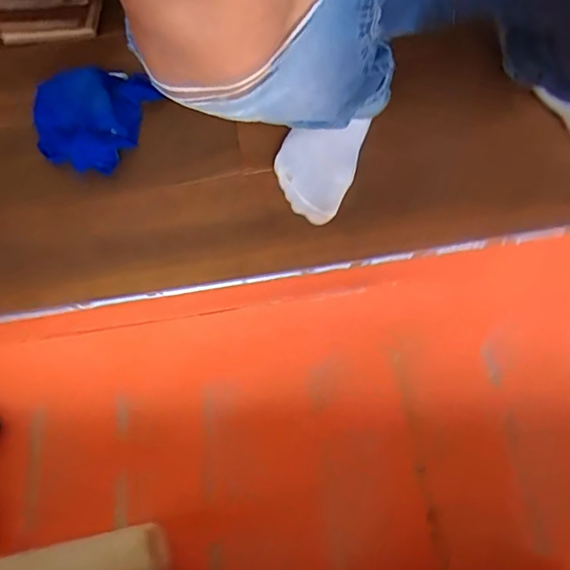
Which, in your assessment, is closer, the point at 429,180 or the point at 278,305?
the point at 278,305

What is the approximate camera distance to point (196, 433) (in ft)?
1.944

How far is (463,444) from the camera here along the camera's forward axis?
0.552 meters

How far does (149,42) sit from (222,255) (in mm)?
367

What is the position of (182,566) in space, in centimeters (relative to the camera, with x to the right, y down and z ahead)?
(-10.2, 28.2, 51.1)

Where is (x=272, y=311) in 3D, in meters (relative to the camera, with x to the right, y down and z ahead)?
(-0.015, 0.033, 0.626)

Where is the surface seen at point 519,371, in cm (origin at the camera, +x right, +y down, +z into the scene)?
(26.0, 9.6, 56.9)

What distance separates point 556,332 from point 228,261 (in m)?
0.389

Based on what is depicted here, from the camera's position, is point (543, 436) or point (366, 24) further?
point (543, 436)

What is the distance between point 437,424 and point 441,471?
50 millimetres

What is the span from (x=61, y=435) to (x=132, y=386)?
3.70 inches

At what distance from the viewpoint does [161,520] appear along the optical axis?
1.768ft

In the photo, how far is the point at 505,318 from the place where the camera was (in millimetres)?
594

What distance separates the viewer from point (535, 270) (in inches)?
23.91

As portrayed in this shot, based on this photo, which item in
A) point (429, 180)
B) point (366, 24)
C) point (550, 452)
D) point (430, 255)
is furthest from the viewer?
point (429, 180)

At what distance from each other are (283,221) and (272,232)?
0.019 metres

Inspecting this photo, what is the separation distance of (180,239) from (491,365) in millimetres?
404

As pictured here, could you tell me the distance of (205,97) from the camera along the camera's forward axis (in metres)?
0.323

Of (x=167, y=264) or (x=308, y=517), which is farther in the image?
(x=167, y=264)

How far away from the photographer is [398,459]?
557 mm

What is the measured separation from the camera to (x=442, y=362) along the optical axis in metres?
0.592

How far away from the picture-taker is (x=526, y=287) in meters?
0.603

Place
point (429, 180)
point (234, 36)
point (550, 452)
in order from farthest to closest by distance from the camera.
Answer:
1. point (429, 180)
2. point (550, 452)
3. point (234, 36)
